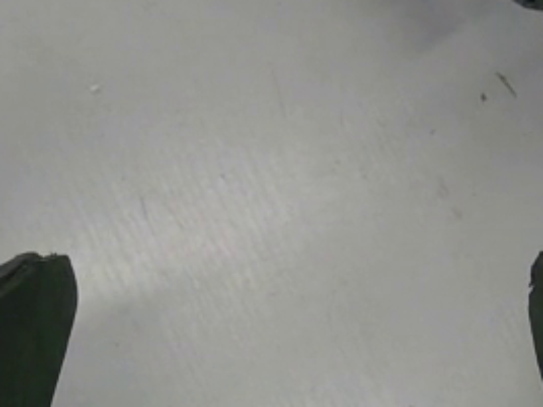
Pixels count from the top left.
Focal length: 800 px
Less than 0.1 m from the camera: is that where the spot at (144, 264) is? no
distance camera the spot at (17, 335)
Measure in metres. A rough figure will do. 0.13 m
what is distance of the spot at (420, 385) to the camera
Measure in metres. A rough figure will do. 0.35 m
